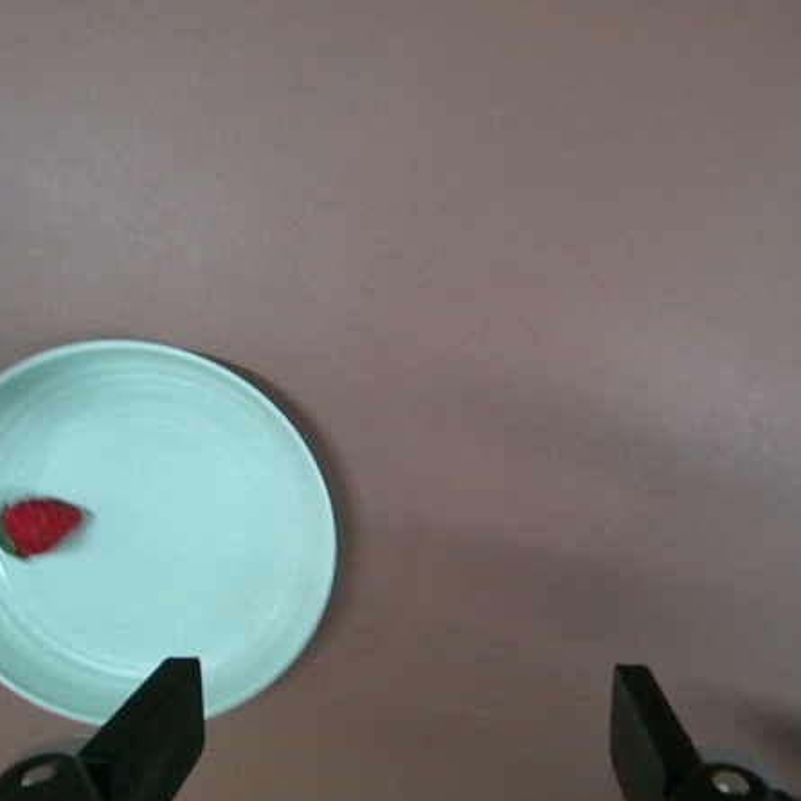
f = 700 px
For the fingers to point straight at the strawberry at (33, 526), how much horizontal and vertical travel is needed? Answer: 19.4 centimetres to the left; 0.5 centimetres up
Estimate the left/right move needed to align the gripper with the mint-green plate at (200, 557). Answer: 12.3 centimetres to the left
How far ahead of the fingertips is the mint-green plate at (200, 557), measured along the gripper's pointing direction? Answer: approximately 20.2 centimetres
